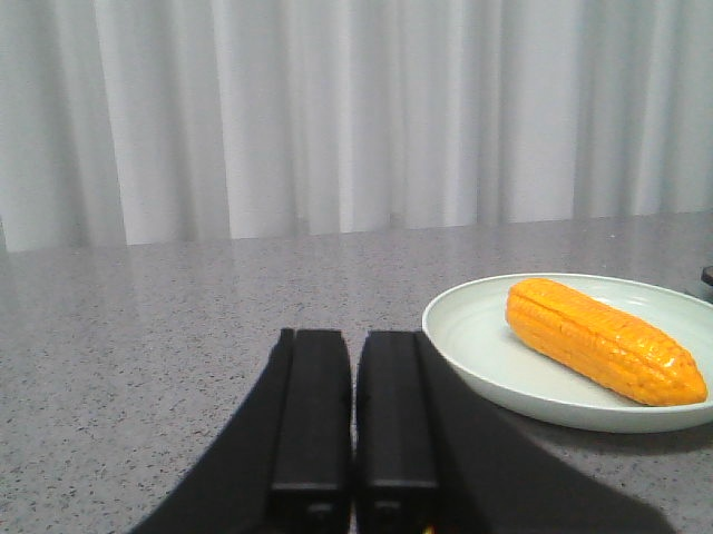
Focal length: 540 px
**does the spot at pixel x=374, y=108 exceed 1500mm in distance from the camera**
no

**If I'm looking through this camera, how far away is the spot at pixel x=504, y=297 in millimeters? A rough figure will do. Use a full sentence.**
The depth of the spot at pixel x=504, y=297 is 432mm.

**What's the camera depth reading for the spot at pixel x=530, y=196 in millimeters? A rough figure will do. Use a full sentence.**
Looking through the camera, the spot at pixel x=530, y=196 is about 741mm away.

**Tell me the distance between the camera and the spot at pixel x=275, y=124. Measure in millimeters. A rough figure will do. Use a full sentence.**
Along the camera's viewing axis, the spot at pixel x=275, y=124 is 694mm out.

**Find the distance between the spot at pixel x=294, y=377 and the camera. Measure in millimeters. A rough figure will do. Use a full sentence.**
The estimated depth of the spot at pixel x=294, y=377 from the camera is 96mm.

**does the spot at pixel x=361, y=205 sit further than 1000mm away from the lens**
no

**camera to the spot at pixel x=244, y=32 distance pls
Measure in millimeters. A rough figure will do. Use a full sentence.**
The depth of the spot at pixel x=244, y=32 is 653mm.

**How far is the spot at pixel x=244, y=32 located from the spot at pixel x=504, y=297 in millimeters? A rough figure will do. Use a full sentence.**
distance from the spot at pixel x=244, y=32 to the spot at pixel x=504, y=297 is roughly 444mm

